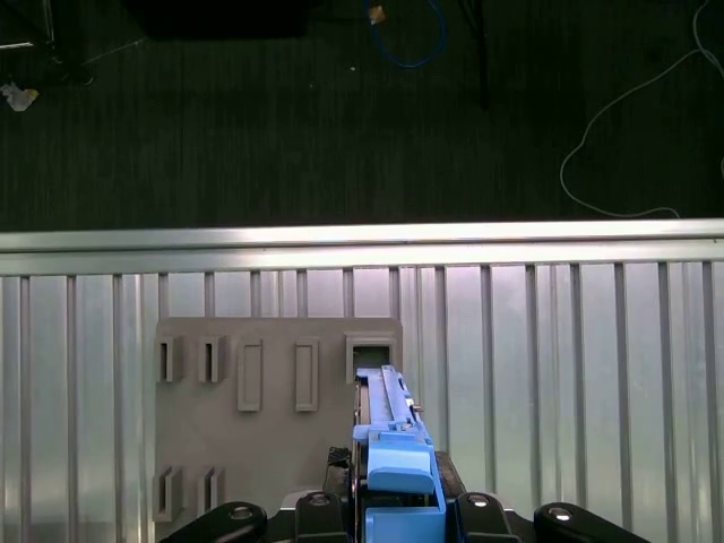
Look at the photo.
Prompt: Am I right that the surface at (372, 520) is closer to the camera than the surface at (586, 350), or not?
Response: Yes.

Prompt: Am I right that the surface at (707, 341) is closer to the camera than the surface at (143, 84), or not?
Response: Yes.

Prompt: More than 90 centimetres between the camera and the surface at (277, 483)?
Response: No.

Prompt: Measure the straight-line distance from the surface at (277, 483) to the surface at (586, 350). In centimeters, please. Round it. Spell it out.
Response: Twenty-nine centimetres.

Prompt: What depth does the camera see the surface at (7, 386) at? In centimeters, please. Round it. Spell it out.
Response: Thirty-eight centimetres.

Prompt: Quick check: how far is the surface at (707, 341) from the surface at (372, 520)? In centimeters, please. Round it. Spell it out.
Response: Forty-two centimetres.

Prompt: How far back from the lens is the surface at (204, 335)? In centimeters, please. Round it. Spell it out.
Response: Thirty-seven centimetres.

